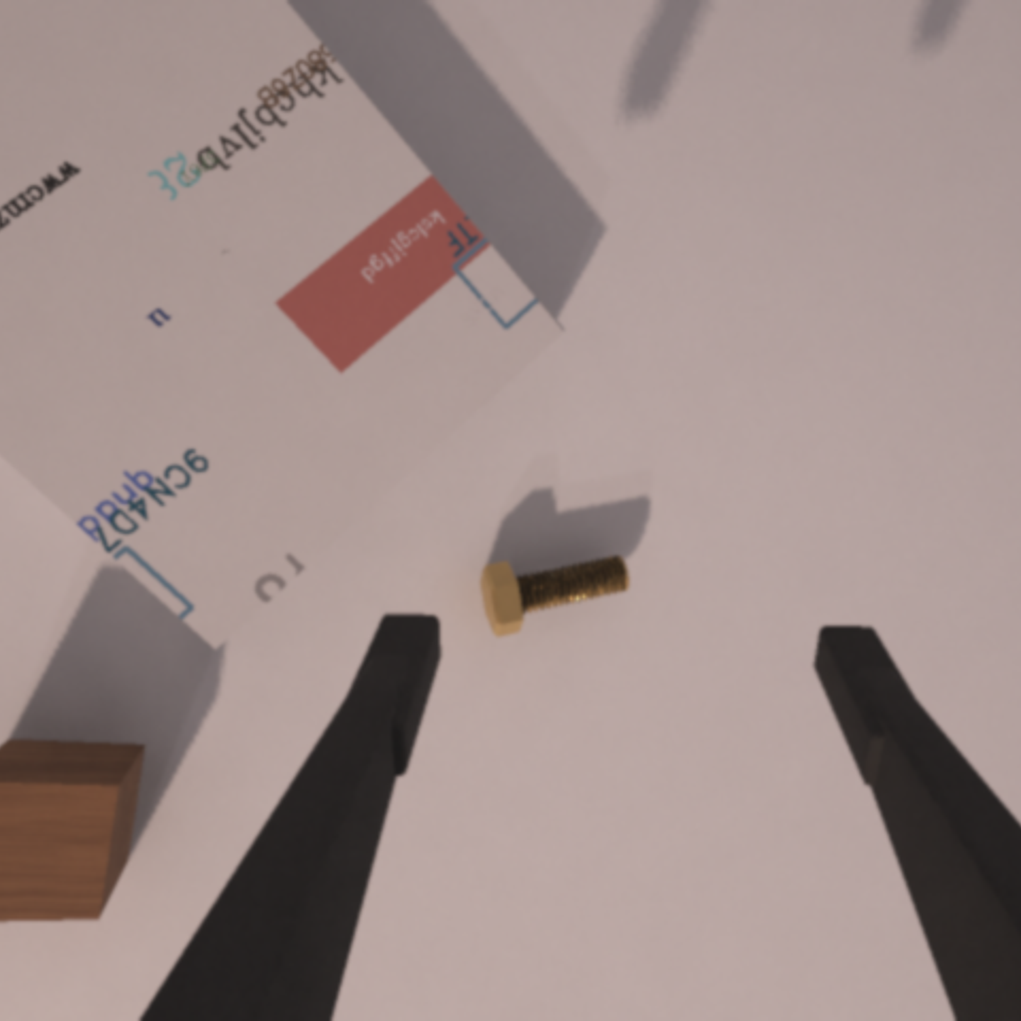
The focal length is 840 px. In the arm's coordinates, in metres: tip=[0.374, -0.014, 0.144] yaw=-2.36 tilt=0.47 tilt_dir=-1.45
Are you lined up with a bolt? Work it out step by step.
Bolt: pixel (545, 590)
Going straight down, the gripper lands at: (514, 578)
Offset right in the image ~ 0.008 m
Offset up in the image ~ -0.004 m
Image right, in the arm's axes = (cos(yaw), sin(yaw)) = (cos(-2.36), sin(-2.36)) = (-0.710, -0.704)
Image up, in the arm's axes = (-sin(yaw), cos(yaw)) = (0.704, -0.710)
Move = offset right * image right + offset up * image up = 0.008 * (-0.710, -0.704) + (-0.004) * (0.704, -0.710) = (-0.008, -0.003) m
Goal = tip + move = (0.374, -0.014) + (-0.008, -0.003) = (0.366, -0.017) m
Length of the move = sqrt((-0.008)**2 + (-0.003)**2) = 0.009 m
Lined up (within 0.02 m)? 0.009 < 0.02, so yes
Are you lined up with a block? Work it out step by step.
Block: pixel (41, 832)
Going straight down, the gripper lands at: (514, 578)
Offset right in the image ~ -0.114 m
Offset up in the image ~ -0.055 m
Image right, in the arm's axes = (cos(yaw), sin(yaw)) = (cos(-2.36), sin(-2.36)) = (-0.710, -0.704)
Image up, in the arm's axes = (-sin(yaw), cos(yaw)) = (0.704, -0.710)
Move = offset right * image right + offset up * image up = -0.114 * (-0.710, -0.704) + (-0.055) * (0.704, -0.710) = (0.042, 0.119) m
Goal = tip + move = (0.374, -0.014) + (0.042, 0.119) = (0.416, 0.105) m
Length of the move = sqrt(0.042**2 + 0.119**2) = 0.126 m
Lined up (within 0.02 m)? 0.126 >= 0.02, so no
